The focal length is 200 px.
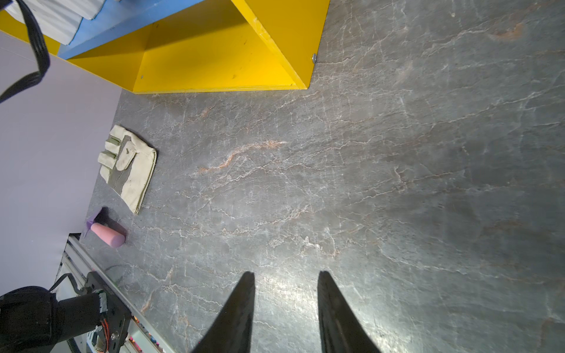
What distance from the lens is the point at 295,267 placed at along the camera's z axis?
0.217 m

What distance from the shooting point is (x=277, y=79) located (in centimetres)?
26.5

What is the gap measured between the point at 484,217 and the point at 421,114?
9.2cm

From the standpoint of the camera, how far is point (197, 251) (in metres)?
0.296

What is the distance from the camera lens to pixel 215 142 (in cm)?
32.0

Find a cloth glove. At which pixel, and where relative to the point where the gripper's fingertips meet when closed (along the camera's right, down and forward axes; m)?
(128,168), offset (-0.350, -0.056, 0.350)

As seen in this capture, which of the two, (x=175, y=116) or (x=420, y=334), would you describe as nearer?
(x=420, y=334)

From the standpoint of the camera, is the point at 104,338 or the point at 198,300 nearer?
the point at 198,300

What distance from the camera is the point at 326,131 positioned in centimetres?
22.8

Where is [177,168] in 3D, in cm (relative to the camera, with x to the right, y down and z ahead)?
(-19.1, -0.4, 35.7)

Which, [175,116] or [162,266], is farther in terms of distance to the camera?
[175,116]

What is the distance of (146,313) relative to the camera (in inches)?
12.91

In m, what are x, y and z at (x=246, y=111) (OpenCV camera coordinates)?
(-0.056, -0.083, 0.297)

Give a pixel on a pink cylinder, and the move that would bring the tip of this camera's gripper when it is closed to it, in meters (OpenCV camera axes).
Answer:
(108, 234), offset (-0.352, 0.067, 0.302)

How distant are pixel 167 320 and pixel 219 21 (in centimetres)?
47.0

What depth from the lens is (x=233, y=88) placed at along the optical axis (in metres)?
0.313

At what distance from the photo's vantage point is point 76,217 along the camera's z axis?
21.62 inches

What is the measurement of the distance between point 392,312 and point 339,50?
0.259m

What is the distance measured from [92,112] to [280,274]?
64.4cm
